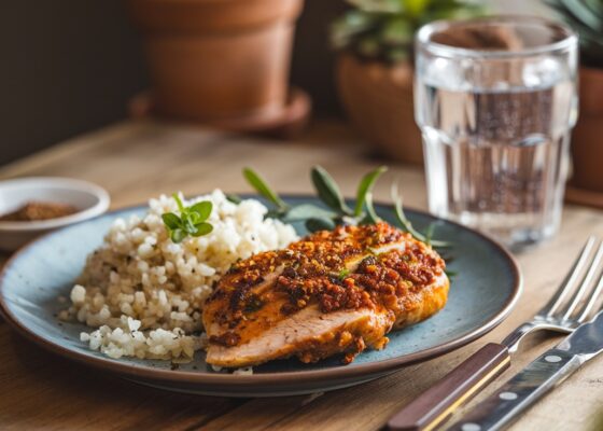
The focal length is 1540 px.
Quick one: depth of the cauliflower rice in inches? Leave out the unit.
31.3
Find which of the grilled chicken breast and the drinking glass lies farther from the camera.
drinking glass
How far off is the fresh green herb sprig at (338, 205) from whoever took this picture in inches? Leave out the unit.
35.1
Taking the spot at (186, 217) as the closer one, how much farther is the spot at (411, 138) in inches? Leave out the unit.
13.1
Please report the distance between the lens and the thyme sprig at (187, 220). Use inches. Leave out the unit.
31.6
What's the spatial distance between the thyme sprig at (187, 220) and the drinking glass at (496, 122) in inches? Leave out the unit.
9.2
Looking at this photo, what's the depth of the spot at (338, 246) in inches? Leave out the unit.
30.8
